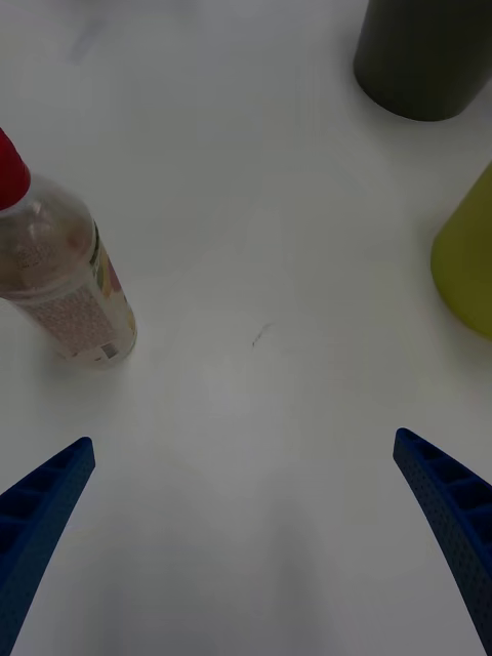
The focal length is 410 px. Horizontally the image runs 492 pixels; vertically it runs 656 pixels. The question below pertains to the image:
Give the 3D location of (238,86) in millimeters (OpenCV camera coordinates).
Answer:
(-4, -284, 463)

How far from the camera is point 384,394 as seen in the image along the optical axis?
351 millimetres

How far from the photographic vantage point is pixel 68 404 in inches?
12.47

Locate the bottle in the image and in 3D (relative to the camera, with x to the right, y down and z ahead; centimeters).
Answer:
(62,278), at (-8.9, -2.6, 19.9)

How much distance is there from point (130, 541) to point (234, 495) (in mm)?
81

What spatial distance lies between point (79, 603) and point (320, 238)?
14.18 inches

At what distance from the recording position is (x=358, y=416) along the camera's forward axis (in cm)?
34.1

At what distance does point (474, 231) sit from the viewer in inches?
13.18

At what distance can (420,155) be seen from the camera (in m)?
0.46

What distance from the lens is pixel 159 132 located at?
0.42m

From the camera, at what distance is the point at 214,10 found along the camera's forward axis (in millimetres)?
506

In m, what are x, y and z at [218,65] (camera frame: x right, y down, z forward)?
(-0.027, -0.315, 0.471)

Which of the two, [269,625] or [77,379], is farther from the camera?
[77,379]

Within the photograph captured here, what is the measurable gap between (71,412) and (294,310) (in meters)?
0.21

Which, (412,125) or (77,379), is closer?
(77,379)

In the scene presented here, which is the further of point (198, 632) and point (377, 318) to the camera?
point (377, 318)

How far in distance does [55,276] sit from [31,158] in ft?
0.91

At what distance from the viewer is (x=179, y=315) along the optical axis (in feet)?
1.16
